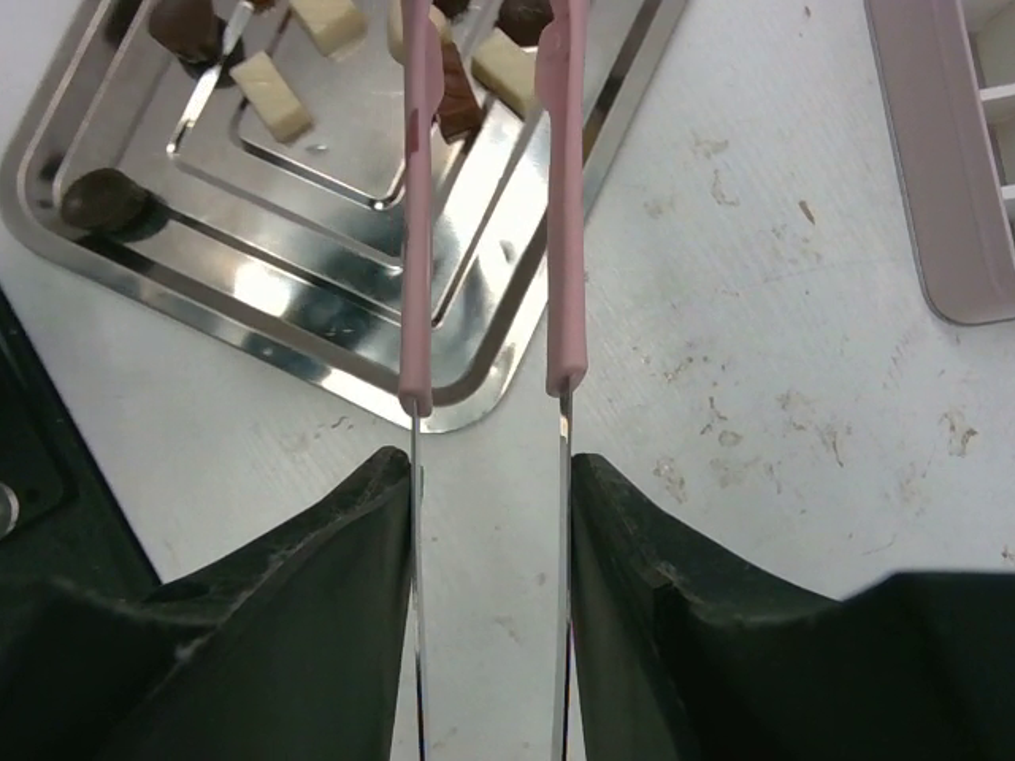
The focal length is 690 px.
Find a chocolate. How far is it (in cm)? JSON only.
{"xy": [103, 205], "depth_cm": 31.0}
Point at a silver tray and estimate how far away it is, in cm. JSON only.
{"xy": [267, 260], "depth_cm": 32.5}
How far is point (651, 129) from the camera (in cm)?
32.5
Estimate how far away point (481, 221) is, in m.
0.324
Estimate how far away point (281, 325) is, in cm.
32.0
